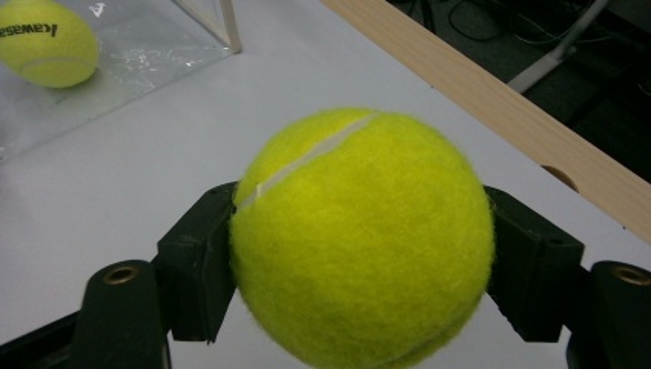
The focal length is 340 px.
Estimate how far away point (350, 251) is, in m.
0.066
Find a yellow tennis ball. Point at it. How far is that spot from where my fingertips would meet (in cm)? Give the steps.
Where the fingertips would meet: pixel (351, 203), depth ≈ 11.2 cm
Yellow tennis ball: pixel (363, 246), depth ≈ 6.6 cm
Ahead = object depth − fingertip depth = 6.6 − 11.2 = -4.6 cm
Right of the fingertips ≈ -0.1 cm
Down from the fingertips ≈ 0.6 cm
Distance = √(ahead² + right² + down²) = √((-4.6)² + (-0.1)² + 0.6²) = 4.6 cm
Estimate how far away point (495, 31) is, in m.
1.451
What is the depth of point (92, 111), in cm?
28.1
